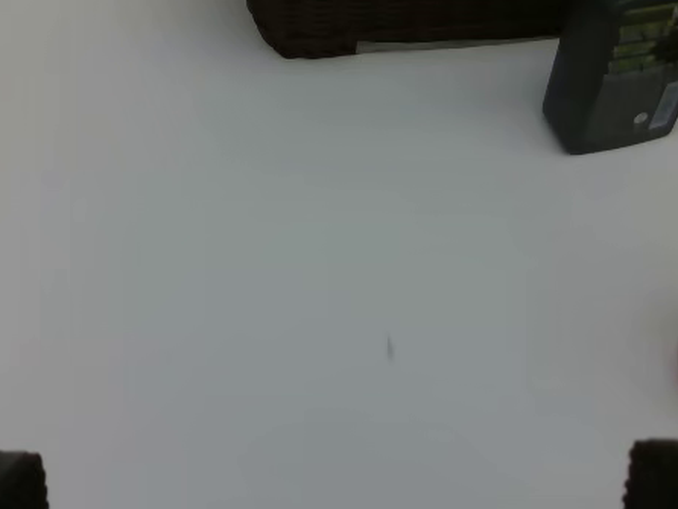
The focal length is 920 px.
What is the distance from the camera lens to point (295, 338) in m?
0.439

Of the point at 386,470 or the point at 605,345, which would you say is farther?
the point at 605,345

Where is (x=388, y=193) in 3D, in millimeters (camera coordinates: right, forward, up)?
(27, 498, 33)

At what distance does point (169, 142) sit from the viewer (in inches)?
20.32

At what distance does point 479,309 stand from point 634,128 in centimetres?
14.3

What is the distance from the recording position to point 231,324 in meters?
0.443

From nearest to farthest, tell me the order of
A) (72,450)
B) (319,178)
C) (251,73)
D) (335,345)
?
(72,450) → (335,345) → (319,178) → (251,73)

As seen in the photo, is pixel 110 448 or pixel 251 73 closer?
pixel 110 448

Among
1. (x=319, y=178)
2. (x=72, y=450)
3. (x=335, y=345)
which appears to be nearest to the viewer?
(x=72, y=450)

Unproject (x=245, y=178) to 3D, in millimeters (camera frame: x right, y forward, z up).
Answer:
(-51, 501, 41)

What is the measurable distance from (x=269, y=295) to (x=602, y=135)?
202 mm

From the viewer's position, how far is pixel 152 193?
492 mm

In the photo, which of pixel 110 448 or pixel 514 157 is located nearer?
pixel 110 448

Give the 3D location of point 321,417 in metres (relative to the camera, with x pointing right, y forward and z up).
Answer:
(-0.008, 0.415, -0.073)

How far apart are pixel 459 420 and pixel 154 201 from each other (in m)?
0.197

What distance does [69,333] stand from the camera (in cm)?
43.6

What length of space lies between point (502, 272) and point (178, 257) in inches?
6.43

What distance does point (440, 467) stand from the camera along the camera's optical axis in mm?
402

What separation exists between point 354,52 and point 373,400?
23.6 cm

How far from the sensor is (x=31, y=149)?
0.509 m

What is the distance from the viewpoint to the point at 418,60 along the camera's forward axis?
22.22 inches

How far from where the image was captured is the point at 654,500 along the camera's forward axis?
0.359 feet

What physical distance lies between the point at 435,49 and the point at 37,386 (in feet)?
1.015
